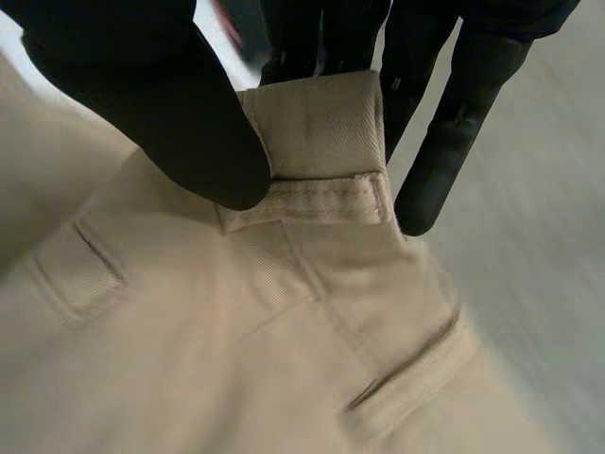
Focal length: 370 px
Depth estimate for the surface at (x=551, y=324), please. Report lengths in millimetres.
Around 525 millimetres.

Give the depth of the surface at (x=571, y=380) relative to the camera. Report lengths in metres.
Approximately 0.501 metres.

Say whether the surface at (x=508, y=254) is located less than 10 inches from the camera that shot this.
no

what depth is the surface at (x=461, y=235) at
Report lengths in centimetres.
60.9 centimetres, roughly.

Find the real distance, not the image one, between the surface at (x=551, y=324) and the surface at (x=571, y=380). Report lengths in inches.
About 2.9 inches.

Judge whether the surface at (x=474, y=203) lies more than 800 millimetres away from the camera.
no

